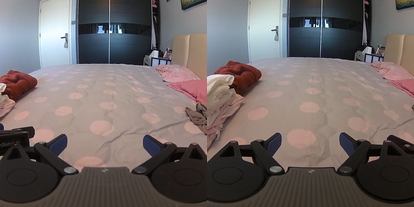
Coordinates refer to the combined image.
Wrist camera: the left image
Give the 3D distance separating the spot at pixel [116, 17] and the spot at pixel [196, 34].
5.8 ft
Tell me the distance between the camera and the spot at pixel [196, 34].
2.8 ft
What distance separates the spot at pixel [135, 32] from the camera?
7.1 ft
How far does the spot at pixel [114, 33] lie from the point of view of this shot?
7.4 ft
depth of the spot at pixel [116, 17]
6.8 ft
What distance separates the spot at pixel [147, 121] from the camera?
1.3 ft
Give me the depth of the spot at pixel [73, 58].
8.3 ft
